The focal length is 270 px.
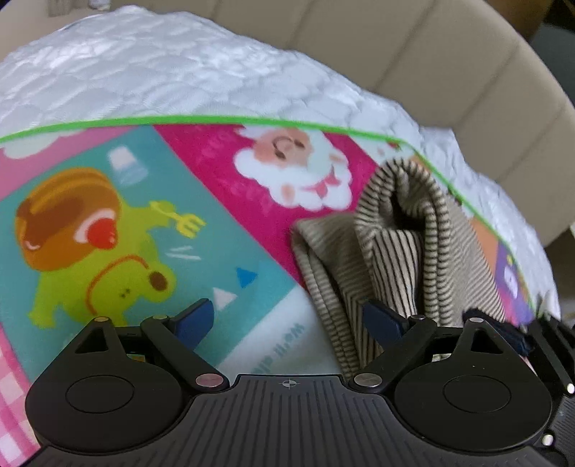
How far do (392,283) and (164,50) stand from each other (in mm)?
412

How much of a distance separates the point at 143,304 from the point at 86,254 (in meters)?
0.051

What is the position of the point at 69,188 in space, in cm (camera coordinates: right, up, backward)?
(-16.3, 3.4, -14.7)

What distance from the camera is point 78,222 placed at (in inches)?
5.51

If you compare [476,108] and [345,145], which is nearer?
[345,145]

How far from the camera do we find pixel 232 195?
0.668ft

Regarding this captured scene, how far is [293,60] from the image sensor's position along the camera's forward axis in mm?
402

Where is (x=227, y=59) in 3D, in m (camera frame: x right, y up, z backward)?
(-0.093, 0.258, -0.332)

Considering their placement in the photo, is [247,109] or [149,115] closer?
[149,115]

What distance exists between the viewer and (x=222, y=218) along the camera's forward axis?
0.622 ft

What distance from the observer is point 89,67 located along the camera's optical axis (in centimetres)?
22.7

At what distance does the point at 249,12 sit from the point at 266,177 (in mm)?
425

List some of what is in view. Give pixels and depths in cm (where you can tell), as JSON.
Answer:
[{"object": "cartoon play mat", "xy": [108, 223], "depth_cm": 15.1}, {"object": "white quilt", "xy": [216, 79], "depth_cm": 29.1}, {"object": "dark hollow", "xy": [406, 212]}]

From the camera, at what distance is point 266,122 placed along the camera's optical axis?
26.4 centimetres

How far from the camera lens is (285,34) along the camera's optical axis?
415mm

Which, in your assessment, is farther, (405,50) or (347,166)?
(405,50)

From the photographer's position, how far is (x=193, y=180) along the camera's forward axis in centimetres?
19.7

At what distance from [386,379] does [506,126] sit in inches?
23.69
